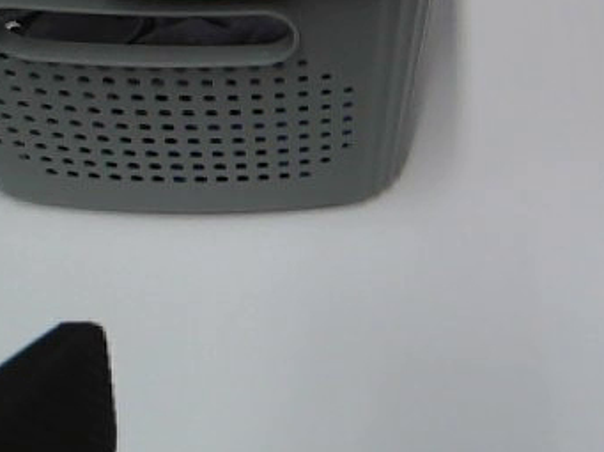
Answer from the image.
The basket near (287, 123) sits 29 centimeters from the gripper's fingertips.
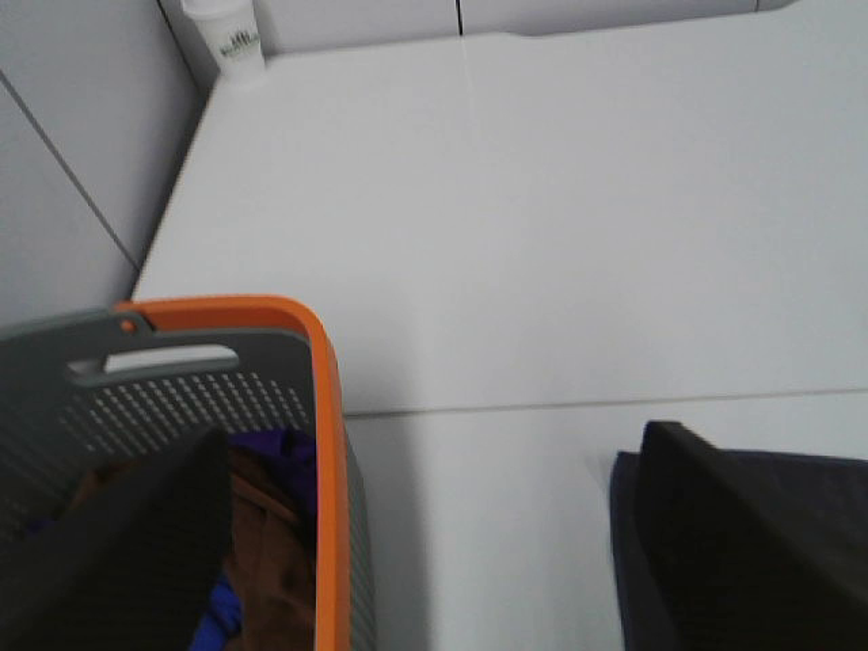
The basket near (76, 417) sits 44 centimeters from the gripper's fingertips.
